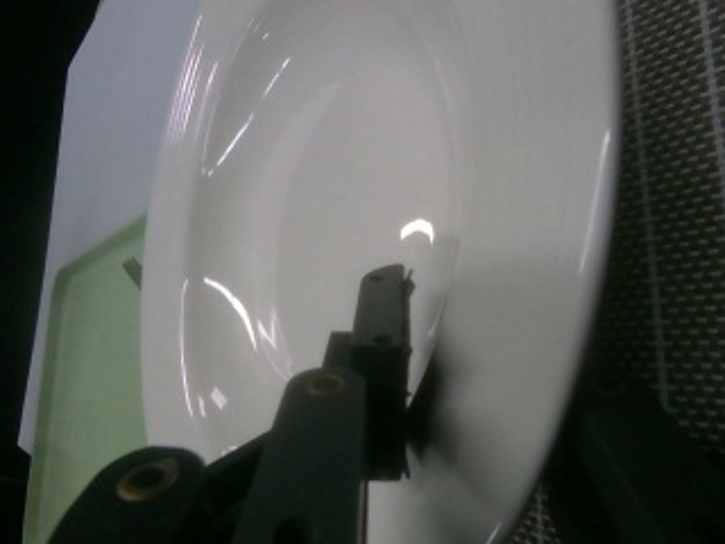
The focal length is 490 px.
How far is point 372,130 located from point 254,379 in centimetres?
9.5

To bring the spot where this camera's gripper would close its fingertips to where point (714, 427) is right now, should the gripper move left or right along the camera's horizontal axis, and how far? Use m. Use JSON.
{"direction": "right", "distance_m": 0.044}

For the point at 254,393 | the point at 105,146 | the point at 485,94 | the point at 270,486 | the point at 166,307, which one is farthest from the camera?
the point at 105,146

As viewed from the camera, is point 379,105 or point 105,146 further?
point 105,146

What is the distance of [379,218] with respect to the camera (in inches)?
5.38

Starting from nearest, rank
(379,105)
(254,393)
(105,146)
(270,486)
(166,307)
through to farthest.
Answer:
1. (270,486)
2. (379,105)
3. (254,393)
4. (166,307)
5. (105,146)

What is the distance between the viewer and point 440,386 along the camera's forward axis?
0.074m

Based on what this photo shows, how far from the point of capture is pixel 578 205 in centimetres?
6.0

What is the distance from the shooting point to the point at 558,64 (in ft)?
0.212

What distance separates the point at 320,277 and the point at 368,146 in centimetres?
4.5

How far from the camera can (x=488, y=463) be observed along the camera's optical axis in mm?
66

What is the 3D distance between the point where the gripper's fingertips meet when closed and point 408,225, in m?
0.022

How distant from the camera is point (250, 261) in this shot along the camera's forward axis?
192mm

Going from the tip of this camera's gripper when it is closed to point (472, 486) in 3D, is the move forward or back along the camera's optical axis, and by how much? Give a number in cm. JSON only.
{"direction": "back", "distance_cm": 4.4}

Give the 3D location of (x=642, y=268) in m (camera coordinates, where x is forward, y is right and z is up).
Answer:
(0.103, 0.061, 0.001)

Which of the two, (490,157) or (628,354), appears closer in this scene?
(490,157)

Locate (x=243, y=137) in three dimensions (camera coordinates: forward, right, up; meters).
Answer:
(0.196, -0.046, 0.053)

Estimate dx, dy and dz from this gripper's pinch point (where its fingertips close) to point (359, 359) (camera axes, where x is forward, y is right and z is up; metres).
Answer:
(-0.034, -0.017, -0.007)

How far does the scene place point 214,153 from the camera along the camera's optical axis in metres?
0.201

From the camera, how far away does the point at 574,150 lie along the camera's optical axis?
0.202 ft

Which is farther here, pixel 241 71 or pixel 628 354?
pixel 241 71

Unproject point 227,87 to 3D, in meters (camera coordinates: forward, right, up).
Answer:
(0.192, -0.051, 0.071)

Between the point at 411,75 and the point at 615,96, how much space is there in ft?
0.254

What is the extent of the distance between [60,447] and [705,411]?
1.580 ft

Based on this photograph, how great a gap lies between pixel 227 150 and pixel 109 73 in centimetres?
38.0

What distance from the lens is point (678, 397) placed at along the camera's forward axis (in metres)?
0.086

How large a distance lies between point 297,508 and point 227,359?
142mm
